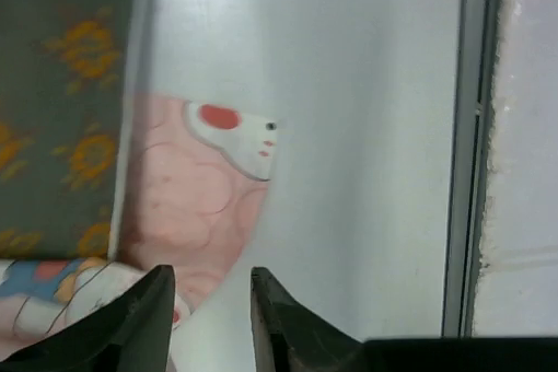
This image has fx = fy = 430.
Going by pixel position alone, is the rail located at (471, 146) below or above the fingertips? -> above
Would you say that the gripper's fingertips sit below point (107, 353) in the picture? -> no
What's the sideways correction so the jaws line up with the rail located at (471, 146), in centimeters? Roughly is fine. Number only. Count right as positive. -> 15
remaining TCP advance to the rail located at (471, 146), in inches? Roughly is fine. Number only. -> 4
